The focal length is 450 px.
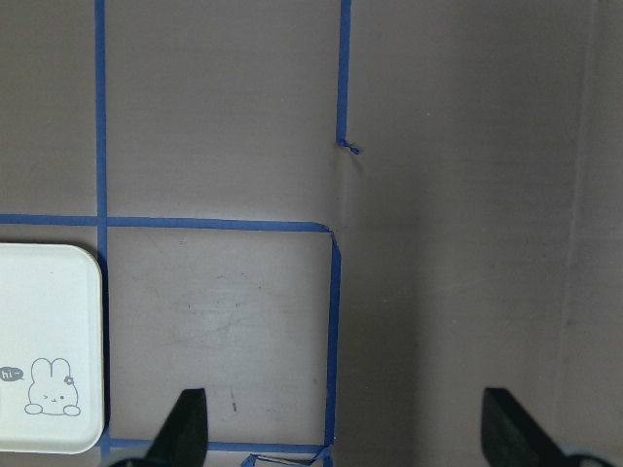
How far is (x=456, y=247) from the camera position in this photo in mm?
464

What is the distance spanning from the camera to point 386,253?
0.465 meters

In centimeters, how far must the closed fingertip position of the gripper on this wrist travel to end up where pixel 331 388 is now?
33.6

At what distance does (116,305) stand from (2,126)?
213 mm

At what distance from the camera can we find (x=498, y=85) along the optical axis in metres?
0.448

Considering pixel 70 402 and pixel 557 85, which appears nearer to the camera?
pixel 557 85

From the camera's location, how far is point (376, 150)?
1.490 ft

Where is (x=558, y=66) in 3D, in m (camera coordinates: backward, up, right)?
(-0.446, 0.167, 0.242)

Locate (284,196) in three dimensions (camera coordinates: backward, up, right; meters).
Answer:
(-0.459, 0.040, -0.030)

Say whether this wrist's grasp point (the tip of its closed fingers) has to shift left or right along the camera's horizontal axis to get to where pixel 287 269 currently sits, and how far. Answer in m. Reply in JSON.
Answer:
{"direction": "left", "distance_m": 0.040}

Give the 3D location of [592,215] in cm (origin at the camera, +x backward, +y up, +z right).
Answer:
(-46.1, 2.0, 28.5)

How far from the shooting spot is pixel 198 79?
17.62 inches

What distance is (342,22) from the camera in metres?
0.442

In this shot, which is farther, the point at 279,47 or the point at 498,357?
the point at 498,357

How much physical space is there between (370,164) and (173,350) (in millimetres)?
282

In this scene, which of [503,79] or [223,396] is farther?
[223,396]

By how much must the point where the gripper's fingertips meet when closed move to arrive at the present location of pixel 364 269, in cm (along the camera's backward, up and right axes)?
(-30.6, 2.2, 4.0)

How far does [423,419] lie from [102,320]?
356 mm

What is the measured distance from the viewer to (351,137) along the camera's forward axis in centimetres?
45.3

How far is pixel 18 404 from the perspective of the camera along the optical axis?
1.573 feet

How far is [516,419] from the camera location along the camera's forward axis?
12.4 cm

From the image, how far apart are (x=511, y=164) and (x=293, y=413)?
34.3 centimetres

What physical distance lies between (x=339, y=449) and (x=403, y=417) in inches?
3.05

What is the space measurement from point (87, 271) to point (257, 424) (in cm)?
24.0

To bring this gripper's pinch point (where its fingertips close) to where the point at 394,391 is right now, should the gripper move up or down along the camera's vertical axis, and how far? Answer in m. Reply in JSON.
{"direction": "down", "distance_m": 0.109}
